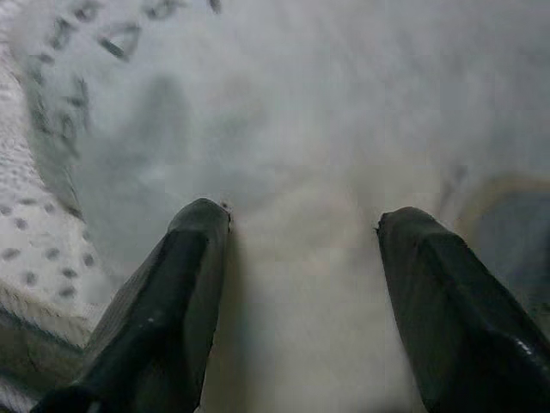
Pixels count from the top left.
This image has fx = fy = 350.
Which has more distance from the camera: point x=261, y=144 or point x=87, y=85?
Point x=87, y=85.

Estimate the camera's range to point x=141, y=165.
Roughly 11.7 centimetres.

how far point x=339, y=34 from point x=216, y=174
Roughly 6.3 centimetres.

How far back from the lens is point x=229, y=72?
Roughly 11.3 centimetres.

